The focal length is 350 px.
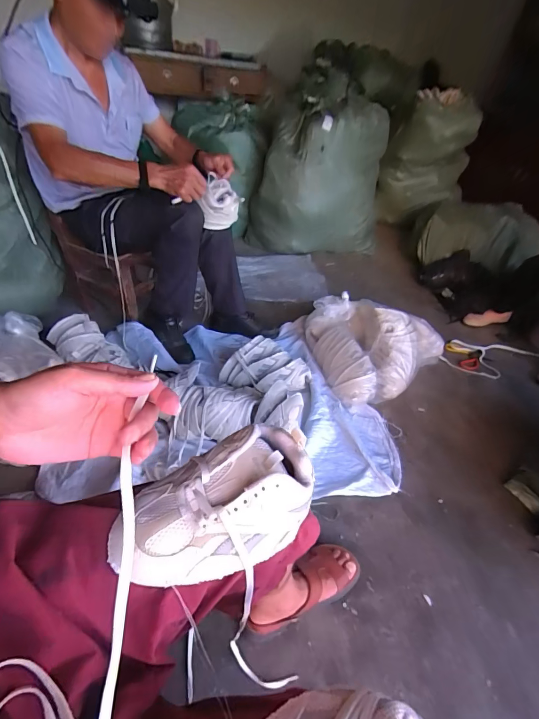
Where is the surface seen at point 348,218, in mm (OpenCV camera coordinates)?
(373, -669, 1662)

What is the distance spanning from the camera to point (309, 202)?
152.9 cm

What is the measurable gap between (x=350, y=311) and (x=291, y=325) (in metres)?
0.252

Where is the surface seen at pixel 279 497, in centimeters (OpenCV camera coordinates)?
(1.0, 13.9, 35.4)

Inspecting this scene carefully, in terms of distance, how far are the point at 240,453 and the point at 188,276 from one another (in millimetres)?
766

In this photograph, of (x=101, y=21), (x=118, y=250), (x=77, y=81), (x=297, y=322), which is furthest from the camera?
(x=297, y=322)

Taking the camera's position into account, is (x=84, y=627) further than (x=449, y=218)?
No

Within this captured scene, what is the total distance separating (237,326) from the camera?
4.330ft

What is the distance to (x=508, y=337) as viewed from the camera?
1.499m

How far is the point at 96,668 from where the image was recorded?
0.318 metres

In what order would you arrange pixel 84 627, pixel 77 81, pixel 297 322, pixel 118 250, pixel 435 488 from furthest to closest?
pixel 297 322 > pixel 118 250 > pixel 435 488 > pixel 77 81 > pixel 84 627

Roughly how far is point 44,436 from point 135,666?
24.9cm

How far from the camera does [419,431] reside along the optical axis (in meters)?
1.090

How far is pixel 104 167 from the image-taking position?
787mm

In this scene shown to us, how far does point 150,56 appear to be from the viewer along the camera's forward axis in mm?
1374

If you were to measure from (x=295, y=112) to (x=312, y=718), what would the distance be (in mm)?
1708

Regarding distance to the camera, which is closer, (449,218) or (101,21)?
(101,21)

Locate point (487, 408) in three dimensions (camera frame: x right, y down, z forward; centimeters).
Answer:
(72.3, 16.3, 116.4)

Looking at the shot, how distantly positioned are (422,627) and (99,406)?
31.59 inches

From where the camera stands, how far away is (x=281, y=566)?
0.436 meters

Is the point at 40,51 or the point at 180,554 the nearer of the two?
the point at 180,554

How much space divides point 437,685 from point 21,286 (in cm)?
142.8

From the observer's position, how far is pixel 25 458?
0.272 m
